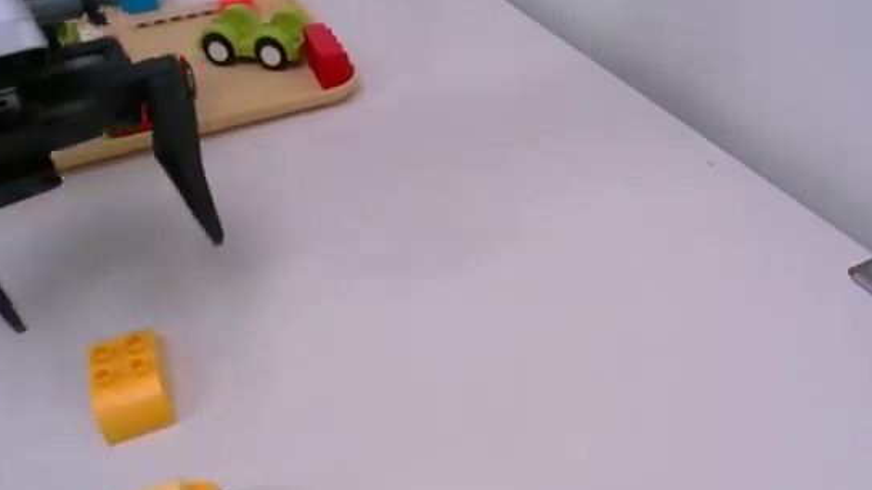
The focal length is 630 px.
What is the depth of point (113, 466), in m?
0.291
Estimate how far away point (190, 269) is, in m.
0.381
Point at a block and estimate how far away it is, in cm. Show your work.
Position in the image: (132, 404)
Endpoints: (91, 393), (165, 380)
Size in the image = sqrt((165 - 91)^2 + (393 - 380)^2) = 75 px
Actual size: about 3.3 cm
Depth = focal length * actual size / size in the image = 630 * 3.3 / 75 = 27.7 cm
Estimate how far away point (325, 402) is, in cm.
31.3
